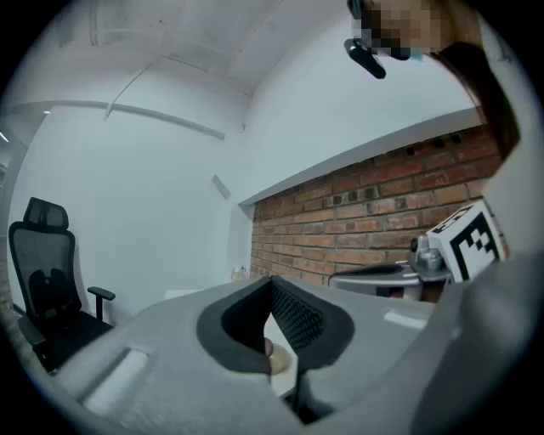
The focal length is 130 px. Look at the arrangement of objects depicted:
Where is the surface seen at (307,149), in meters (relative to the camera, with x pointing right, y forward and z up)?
(0.154, 0.502, 0.281)

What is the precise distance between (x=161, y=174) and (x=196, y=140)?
45.7 centimetres

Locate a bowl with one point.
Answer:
(277, 362)

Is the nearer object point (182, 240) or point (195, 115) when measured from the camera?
point (182, 240)

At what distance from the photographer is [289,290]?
8.1cm

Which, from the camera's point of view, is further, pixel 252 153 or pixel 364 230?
pixel 252 153

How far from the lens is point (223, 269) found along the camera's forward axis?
0.940 metres

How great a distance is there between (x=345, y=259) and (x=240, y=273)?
0.704 meters

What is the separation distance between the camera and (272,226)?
86.2cm

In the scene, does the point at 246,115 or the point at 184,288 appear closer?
the point at 184,288

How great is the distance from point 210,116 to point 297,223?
1352mm

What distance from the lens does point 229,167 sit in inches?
41.49

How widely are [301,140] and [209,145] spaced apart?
976mm

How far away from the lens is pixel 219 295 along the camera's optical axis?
0.231ft

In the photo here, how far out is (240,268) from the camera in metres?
0.867

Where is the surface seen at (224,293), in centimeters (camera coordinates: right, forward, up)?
(-3.0, 7.3, -5.1)

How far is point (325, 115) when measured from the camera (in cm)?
43.4

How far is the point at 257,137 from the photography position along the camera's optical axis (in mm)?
964
